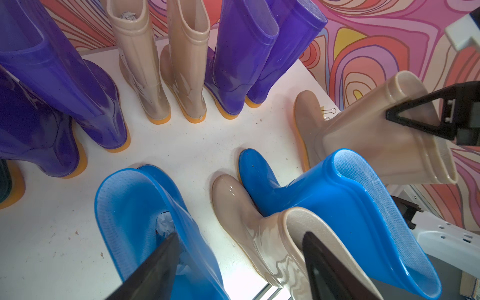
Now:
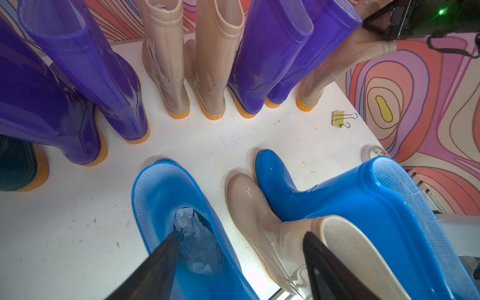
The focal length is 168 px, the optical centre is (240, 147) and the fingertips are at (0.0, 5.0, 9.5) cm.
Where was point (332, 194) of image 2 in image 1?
[305, 188]
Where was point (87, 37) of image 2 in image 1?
[47, 51]
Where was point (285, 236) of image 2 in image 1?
[264, 231]
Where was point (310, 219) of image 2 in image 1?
[279, 212]
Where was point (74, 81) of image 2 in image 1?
[41, 95]
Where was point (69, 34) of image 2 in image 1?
[27, 49]
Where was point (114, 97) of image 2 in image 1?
[86, 108]
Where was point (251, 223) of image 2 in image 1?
[236, 222]
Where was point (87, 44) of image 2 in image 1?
[48, 57]
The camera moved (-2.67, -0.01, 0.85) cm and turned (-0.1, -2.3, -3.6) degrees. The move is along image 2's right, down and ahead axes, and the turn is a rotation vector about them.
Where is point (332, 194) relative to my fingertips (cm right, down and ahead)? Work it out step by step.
Match in image 1: (305, 188)
Lens distortion: small
Without the rotation = (305, 188) rotated by (0.1, 2.3, 3.6) degrees = (310, 193)
Parallax in x = 310 − 332 = -22 px
Pixels from centre = 310 − 240 = 70 px
Depth = (focal length × move right − pixels from centre × move ahead) ÷ parallax = (168 × (-2.67) − 70 × 0.85) ÷ (-22) = (-448.56 − 59.5) ÷ (-22) = -508.06 ÷ (-22) = 23.1 cm
Right of the camera ≈ 12.6 cm
Down from the camera ≈ 6.1 cm
Offset = (right, down, depth) − fingertips = (12.6, 6.1, 23.1) − (0.0, 5.0, 9.5) = (12.6, 1.1, 13.6) cm
Between the fingers? no
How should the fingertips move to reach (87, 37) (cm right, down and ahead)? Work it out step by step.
Match in image 1: (47, 51)
Lens distortion: small
Without the rotation = (47, 51) rotated by (0.1, 2.3, 3.6) degrees = (68, 43)
Parallax in x = 68 − 87 = -19 px
Pixels from centre = 68 − 240 = -172 px
Depth = (focal length × move right − pixels from centre × move ahead) ÷ parallax = (168 × (-2.67) − (-172) × 0.85) ÷ (-19) = (-448.56 − (-146.2)) ÷ (-19) = -302.36 ÷ (-19) = 15.9 cm
Right of the camera ≈ -14.6 cm
Down from the camera ≈ -9.8 cm
Offset = (right, down, depth) − fingertips = (-14.6, -9.8, 15.9) − (0.0, 5.0, 9.5) = (-14.6, -14.8, 6.4) cm
Between the fingers? no
